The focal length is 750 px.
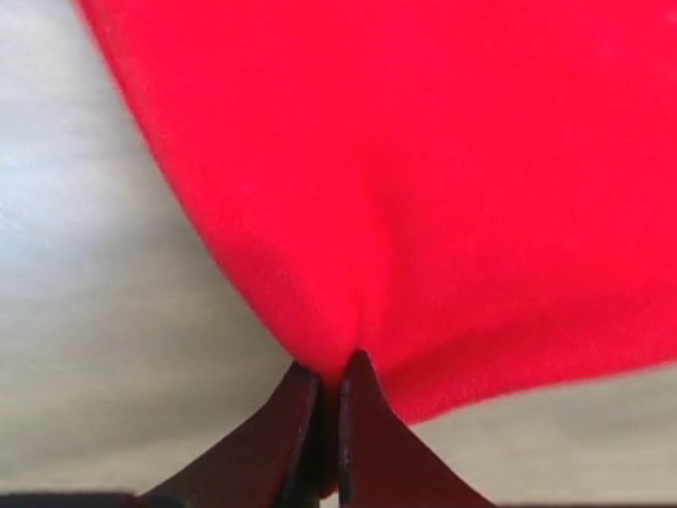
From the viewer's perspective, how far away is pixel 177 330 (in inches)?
6.04

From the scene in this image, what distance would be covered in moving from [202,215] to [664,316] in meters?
0.098

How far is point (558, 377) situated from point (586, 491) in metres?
0.052

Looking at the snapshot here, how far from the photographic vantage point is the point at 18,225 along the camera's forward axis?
139mm

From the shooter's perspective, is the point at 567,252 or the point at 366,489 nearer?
the point at 366,489

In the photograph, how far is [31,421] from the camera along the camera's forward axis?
157 millimetres

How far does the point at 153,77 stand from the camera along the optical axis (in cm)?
13.0

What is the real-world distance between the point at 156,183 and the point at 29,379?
1.96 inches

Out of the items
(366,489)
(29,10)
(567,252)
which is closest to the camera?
(366,489)

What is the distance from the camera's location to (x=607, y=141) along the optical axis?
0.143m

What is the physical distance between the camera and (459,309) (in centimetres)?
14.8

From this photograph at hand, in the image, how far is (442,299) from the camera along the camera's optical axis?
147 mm

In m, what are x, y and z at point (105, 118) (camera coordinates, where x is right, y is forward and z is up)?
(-0.041, 0.134, 0.024)

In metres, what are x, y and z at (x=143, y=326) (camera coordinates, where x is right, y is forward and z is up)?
(-0.039, 0.152, -0.015)

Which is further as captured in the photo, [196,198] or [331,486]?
[196,198]

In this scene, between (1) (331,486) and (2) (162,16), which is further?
(2) (162,16)

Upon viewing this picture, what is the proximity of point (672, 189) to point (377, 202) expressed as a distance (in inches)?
2.36

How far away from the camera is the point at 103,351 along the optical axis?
15.3 cm

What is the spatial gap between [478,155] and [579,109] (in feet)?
0.070

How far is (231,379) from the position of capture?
6.30 inches

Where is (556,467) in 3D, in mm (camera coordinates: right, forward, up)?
(55, 186, -54)

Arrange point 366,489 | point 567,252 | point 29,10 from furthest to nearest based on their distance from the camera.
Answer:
point 567,252, point 29,10, point 366,489

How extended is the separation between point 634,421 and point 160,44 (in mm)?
142
